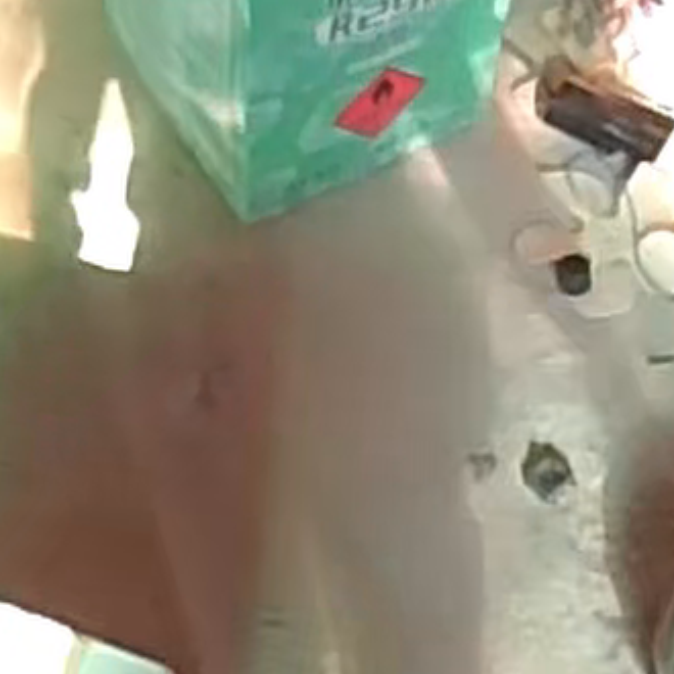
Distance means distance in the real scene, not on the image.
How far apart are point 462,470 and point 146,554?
0.310m

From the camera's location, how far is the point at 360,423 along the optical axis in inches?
61.29

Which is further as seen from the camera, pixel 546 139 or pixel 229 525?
pixel 546 139

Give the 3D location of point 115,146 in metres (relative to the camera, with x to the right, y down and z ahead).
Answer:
(-0.238, -0.205, 1.710)

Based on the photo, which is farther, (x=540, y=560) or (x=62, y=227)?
(x=62, y=227)

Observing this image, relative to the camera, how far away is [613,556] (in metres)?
1.497

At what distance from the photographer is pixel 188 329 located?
5.288ft

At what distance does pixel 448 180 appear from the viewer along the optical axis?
168.3 centimetres

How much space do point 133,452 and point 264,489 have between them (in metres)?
0.131

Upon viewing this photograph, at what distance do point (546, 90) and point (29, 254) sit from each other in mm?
573

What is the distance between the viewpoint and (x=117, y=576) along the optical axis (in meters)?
1.480

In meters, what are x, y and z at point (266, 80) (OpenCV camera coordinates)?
(-0.066, -0.240, 1.492)

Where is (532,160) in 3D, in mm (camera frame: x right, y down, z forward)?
(206, -187, 1685)

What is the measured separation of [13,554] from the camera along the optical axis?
4.886 feet

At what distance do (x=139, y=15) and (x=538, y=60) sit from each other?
0.446 meters

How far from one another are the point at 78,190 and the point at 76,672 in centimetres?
76.8

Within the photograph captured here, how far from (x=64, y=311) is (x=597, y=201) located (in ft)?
1.838

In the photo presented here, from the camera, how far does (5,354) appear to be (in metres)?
1.609

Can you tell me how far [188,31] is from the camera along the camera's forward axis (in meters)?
1.511

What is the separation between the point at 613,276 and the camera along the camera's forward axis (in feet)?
5.281
